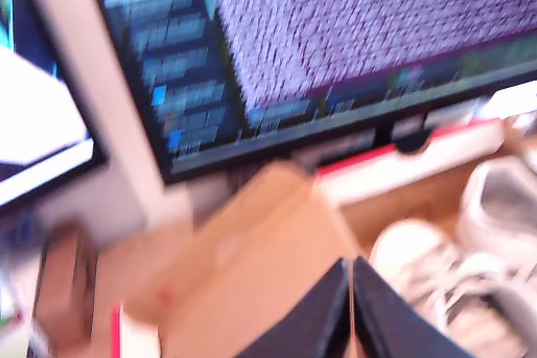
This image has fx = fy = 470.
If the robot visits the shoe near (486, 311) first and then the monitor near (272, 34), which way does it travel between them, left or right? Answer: Left.
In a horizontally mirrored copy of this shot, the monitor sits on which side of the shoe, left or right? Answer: Right.
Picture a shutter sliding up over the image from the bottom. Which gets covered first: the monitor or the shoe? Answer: The shoe.
